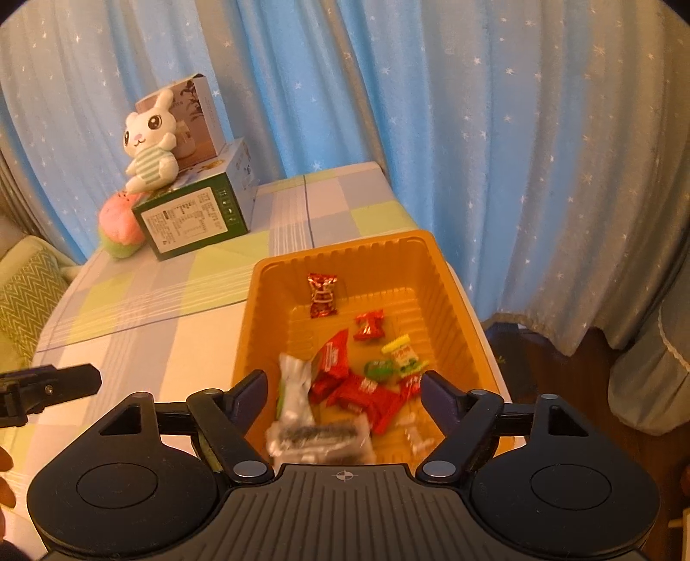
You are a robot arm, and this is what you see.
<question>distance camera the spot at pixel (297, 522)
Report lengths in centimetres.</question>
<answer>Around 4.3 cm.</answer>
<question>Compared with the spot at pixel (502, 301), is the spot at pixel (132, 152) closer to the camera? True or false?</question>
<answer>True.</answer>
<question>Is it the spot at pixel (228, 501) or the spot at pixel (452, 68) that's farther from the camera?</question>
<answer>The spot at pixel (452, 68).</answer>
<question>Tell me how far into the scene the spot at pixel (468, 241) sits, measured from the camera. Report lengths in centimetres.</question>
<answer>Around 87.6 cm.</answer>
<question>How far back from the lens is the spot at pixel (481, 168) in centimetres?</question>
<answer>Around 71.0 cm.</answer>
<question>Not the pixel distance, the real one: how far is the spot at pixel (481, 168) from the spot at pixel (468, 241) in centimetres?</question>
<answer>Around 23.1 cm.</answer>
